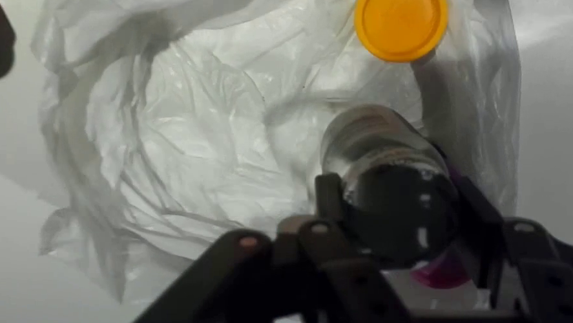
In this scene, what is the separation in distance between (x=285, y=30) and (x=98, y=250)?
0.193 metres

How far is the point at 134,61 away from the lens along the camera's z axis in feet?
1.057

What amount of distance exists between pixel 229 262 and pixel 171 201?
0.885 feet

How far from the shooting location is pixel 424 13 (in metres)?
0.259

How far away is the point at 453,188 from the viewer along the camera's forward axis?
154mm

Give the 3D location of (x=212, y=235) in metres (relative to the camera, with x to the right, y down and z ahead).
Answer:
(-0.057, 0.058, 0.377)

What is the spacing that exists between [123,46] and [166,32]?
30 mm

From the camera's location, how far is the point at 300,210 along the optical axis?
36.7 cm

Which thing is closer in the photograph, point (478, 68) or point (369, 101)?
point (478, 68)

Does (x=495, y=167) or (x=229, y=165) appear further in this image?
(x=229, y=165)

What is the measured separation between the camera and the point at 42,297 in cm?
44.7

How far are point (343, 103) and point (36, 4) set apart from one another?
0.738 feet

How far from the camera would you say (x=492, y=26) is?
0.261 metres

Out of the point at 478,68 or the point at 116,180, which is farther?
the point at 116,180

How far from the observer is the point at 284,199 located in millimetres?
366

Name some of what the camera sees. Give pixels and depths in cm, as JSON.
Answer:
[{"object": "orange-lidded tub", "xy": [401, 14], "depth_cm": 26.0}, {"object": "plastic bag", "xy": [216, 100], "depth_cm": 34.1}]

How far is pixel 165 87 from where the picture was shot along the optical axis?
33.8 centimetres

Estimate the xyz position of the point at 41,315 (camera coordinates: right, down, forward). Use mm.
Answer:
(-226, 142, 457)
